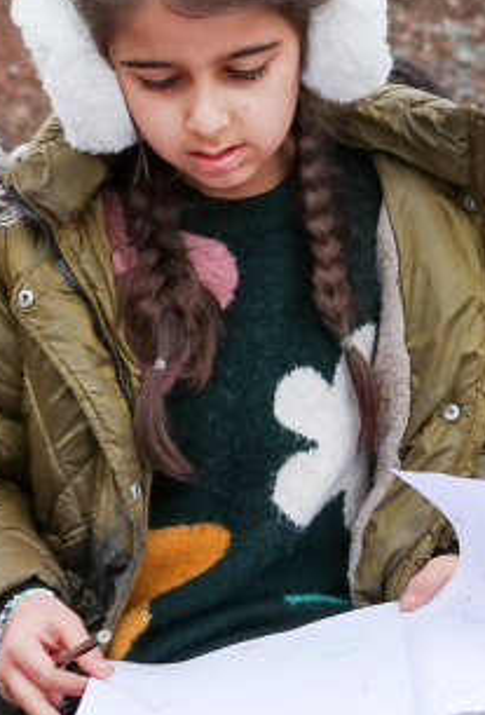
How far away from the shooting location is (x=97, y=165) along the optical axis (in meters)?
1.77

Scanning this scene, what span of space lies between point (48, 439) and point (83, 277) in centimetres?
19

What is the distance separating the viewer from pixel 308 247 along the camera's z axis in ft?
6.02

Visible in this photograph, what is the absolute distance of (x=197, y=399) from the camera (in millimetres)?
1786

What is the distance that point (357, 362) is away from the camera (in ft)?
5.83

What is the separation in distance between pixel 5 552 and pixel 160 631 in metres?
0.21

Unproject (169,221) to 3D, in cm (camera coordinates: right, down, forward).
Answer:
(-8, -16, 179)

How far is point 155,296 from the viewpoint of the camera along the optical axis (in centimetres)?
173

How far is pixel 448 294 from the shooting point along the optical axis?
1.77m

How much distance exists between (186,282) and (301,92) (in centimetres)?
28

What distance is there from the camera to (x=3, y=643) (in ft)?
5.22

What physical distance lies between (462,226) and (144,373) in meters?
0.42

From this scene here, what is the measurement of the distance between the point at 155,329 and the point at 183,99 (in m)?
0.27

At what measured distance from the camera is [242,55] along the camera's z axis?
5.30ft

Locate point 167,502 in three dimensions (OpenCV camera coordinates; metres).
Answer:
(-0.09, 0.17, 1.79)

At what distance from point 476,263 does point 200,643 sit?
1.79ft

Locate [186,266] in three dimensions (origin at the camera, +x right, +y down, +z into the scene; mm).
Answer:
(-65, -105, 1771)

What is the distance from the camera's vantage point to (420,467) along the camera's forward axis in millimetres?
1727
